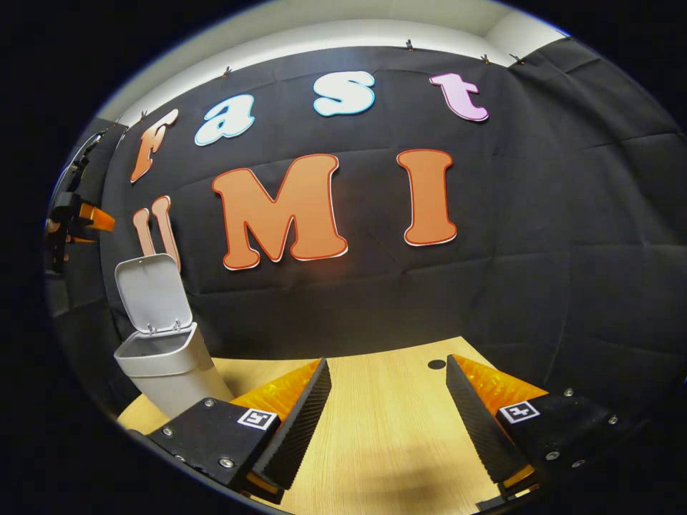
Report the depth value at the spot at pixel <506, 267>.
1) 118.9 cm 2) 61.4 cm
2

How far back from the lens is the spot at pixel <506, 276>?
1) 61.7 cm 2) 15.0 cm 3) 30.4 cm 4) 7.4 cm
1

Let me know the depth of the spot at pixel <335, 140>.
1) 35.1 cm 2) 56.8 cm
2

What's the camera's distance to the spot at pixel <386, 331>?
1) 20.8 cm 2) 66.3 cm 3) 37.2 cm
2

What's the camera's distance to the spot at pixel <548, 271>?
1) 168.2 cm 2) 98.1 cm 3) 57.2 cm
3

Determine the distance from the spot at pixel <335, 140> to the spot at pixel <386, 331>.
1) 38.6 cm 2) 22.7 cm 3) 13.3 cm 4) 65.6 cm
4

